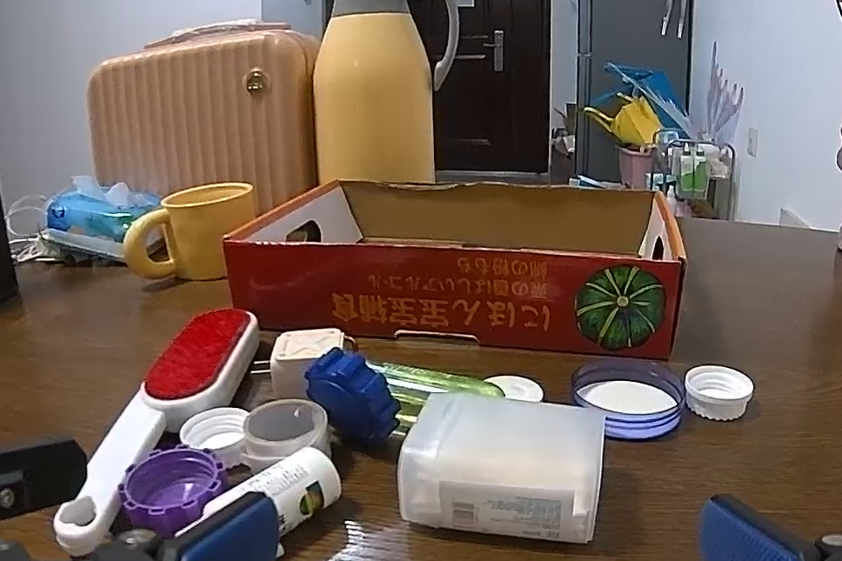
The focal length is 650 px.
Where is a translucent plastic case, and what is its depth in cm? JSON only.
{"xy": [504, 467], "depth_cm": 25.8}
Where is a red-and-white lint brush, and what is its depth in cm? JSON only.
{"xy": [160, 415], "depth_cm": 32.2}
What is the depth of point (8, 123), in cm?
281.3
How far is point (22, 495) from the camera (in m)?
0.132
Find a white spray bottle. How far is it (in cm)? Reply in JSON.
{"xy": [290, 484], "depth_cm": 26.3}
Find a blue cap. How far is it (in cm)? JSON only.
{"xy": [351, 397], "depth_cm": 30.7}
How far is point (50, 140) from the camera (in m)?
2.841
